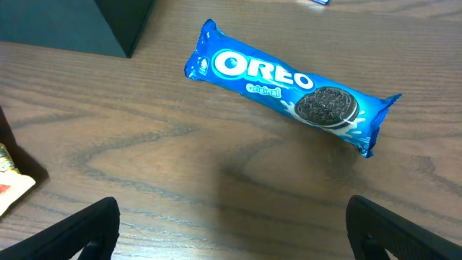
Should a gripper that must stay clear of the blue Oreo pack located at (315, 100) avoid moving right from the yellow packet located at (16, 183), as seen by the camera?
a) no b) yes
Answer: b)
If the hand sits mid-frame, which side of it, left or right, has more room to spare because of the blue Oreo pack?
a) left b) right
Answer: a)
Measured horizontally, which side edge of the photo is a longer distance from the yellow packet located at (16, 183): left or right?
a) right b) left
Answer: a)
